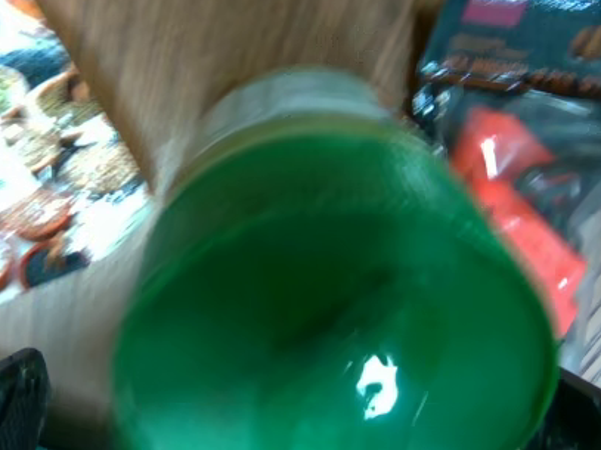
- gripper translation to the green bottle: right 0 inches / up 1 inch / back 1 inch
